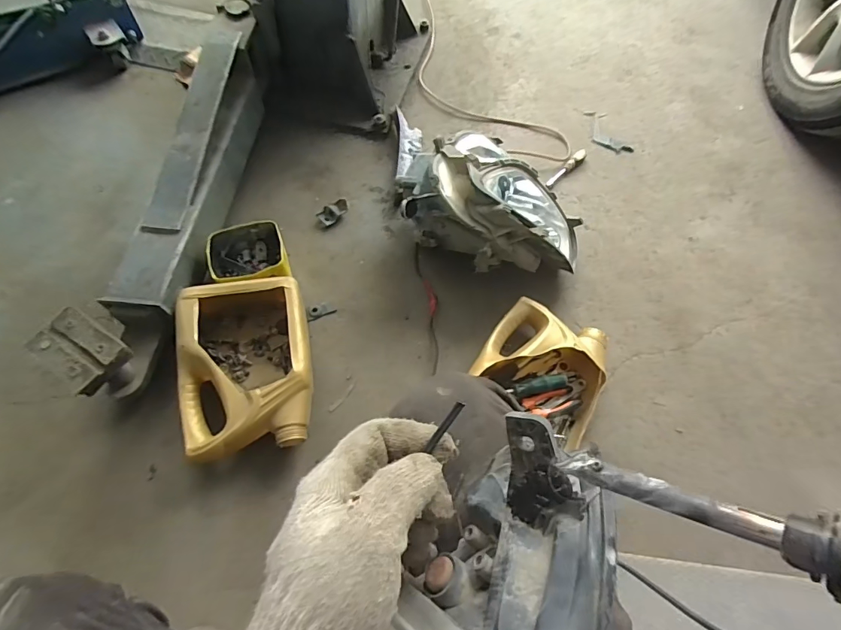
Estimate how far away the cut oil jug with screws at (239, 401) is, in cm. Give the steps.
Endpoints: (236, 281), (236, 452)
Actual span ≈ 29.0 cm
Span in pixels = 452 − 281 = 171 px
Focal length ≈ 440 px
Distance from the camera = focal length × actual span ÷ span in pixels = 440 × 29.0 ÷ 171 = 74.6 cm
